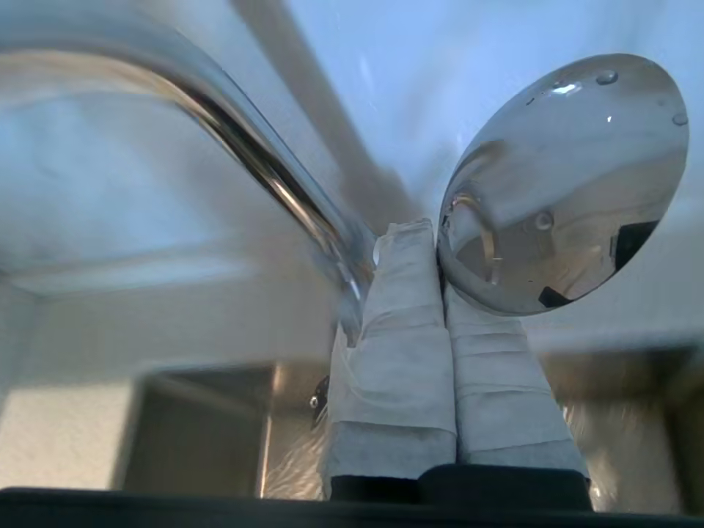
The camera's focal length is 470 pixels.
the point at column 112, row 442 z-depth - 46.3 centimetres
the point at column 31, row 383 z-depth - 53.3 centimetres
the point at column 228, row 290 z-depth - 49.3 centimetres
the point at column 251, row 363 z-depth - 44.7 centimetres
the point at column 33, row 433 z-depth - 50.3 centimetres
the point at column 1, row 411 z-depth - 51.5 centimetres
